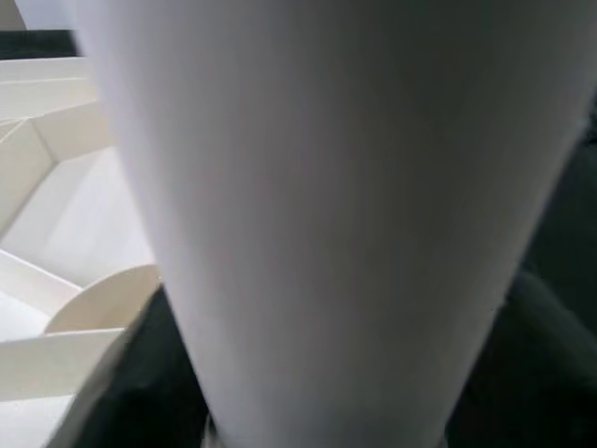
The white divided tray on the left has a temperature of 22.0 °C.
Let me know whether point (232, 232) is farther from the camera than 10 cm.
no
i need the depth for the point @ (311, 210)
~4.2 cm
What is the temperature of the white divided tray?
22.0 °C
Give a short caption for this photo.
Pale tapered object beside a white divided tray
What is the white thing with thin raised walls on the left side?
It looks like a tray or organizer divided into compartments.
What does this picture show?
A smooth, pale grey tapered object fills the middle of the view up close, with a white compartmented tray or organizer on the left and dark shapes around it.
